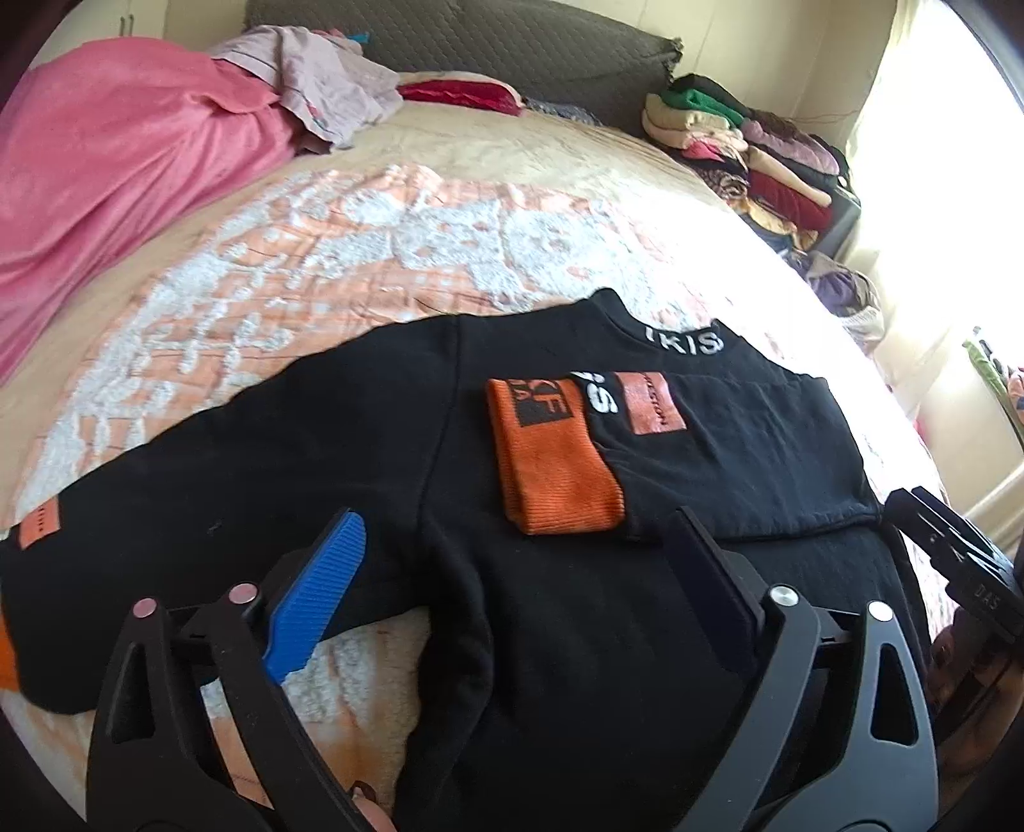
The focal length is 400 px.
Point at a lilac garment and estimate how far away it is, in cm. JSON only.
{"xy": [805, 157], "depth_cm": 113.1}
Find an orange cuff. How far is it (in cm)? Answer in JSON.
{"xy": [560, 486], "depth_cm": 18.0}
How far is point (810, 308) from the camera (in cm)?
53.4
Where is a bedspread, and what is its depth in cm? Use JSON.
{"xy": [528, 212], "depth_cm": 43.6}
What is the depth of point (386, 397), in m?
0.192
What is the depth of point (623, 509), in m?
0.174
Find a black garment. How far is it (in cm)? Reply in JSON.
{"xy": [570, 668], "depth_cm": 12.6}
